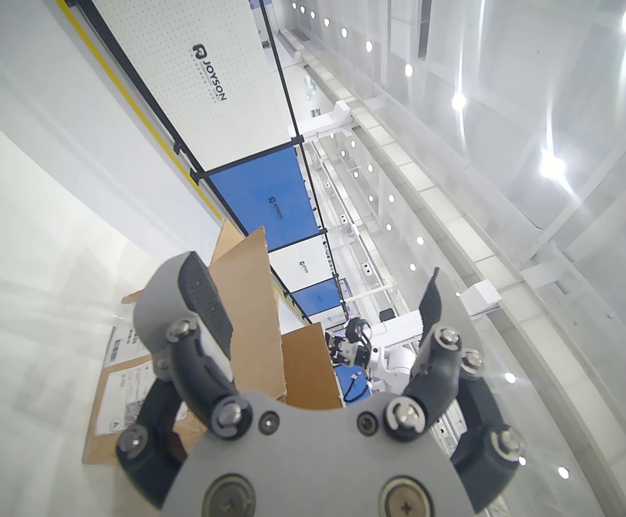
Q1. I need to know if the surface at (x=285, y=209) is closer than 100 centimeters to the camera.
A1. No.

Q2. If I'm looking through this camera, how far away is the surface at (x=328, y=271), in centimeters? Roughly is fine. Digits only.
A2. 444

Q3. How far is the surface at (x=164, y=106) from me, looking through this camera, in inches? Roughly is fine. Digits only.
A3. 72

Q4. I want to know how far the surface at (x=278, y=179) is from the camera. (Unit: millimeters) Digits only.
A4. 2669

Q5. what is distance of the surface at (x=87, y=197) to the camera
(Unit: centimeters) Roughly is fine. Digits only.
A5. 107

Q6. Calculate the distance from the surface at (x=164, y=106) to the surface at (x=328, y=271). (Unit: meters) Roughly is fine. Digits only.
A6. 3.34

